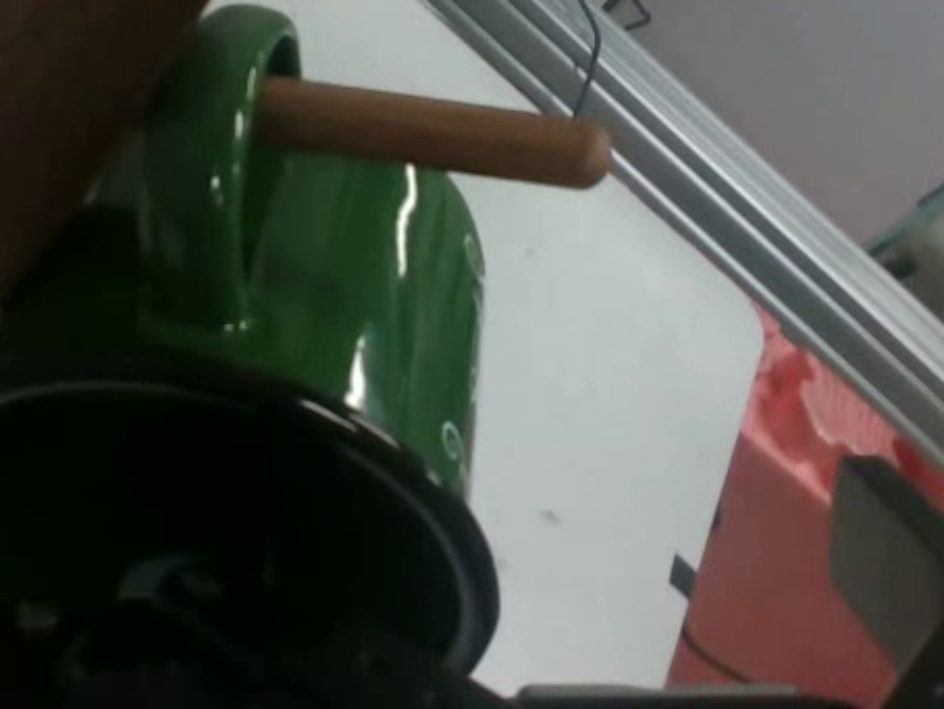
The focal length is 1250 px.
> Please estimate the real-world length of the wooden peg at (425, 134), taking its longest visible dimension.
1.8in
